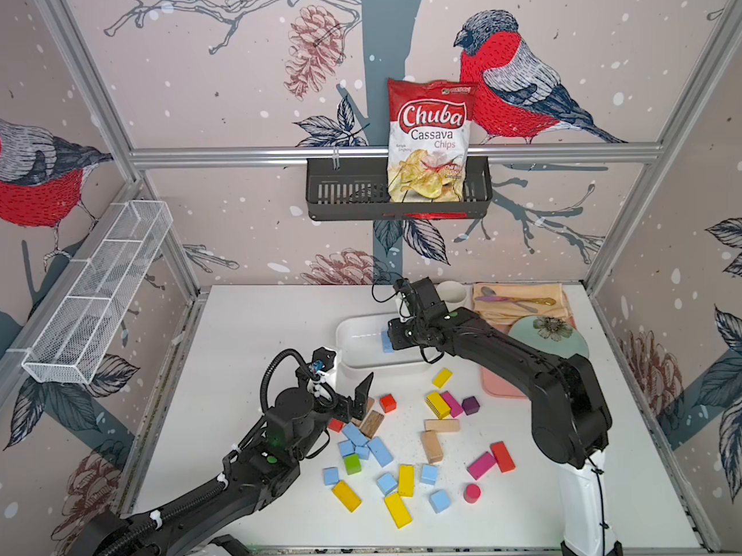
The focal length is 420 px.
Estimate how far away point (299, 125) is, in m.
0.919
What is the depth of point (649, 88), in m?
0.852
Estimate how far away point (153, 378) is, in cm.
108.1
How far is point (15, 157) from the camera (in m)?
0.678
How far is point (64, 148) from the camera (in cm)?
77.7
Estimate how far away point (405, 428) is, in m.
0.941
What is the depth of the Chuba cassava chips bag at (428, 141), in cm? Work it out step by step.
Endpoints: (388, 140), (468, 142)
Physical span ≈ 16.6 cm
Span in pixels = √((468 − 388)² + (142 − 140)²) = 80 px
Distance from the camera = focal length × physical span ÷ span in pixels = 420 × 16.6 ÷ 80 = 87.2 cm
